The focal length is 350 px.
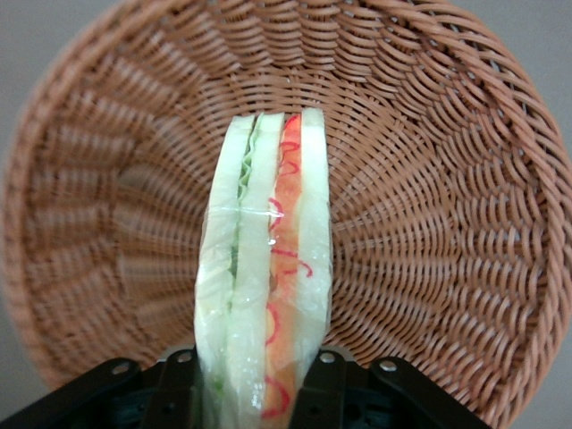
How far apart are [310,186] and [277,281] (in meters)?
0.042

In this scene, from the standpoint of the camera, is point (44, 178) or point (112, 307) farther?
point (112, 307)

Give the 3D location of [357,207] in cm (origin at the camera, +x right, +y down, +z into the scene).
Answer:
(4.2, -0.7, 20.9)

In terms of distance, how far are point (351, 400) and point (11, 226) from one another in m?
0.186

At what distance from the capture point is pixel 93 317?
213mm

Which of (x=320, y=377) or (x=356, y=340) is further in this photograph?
(x=356, y=340)

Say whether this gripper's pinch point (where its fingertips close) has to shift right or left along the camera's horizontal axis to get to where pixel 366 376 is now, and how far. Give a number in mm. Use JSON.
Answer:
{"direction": "right", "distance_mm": 38}

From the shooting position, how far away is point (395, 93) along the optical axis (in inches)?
7.44

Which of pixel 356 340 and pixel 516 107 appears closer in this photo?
pixel 516 107

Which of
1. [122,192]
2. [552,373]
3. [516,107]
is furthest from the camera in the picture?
[552,373]

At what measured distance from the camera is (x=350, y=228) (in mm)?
211

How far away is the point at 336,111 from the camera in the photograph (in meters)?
0.201

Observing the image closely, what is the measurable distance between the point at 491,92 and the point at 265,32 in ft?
0.366

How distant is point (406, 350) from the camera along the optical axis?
224 millimetres

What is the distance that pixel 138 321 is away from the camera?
0.230 metres

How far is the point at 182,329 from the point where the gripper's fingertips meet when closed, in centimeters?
8.9

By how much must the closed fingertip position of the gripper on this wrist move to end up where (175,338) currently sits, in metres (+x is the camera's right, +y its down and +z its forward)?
(-0.063, 0.027, 0.066)

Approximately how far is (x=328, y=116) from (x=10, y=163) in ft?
0.550

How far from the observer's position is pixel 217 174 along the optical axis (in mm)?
147

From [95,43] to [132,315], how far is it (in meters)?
0.162

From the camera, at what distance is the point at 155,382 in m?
0.106

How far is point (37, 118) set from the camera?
16.7 cm

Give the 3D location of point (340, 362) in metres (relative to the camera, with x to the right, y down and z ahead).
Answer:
(0.017, 0.048, 0.115)

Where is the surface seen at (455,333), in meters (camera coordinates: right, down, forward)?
(0.100, 0.069, 0.206)

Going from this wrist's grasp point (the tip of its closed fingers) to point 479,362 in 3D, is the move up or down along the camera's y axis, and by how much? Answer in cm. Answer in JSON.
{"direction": "down", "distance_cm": 2.7}

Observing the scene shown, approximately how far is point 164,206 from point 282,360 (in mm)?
139

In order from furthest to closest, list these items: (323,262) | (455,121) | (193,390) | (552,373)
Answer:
(552,373), (455,121), (323,262), (193,390)
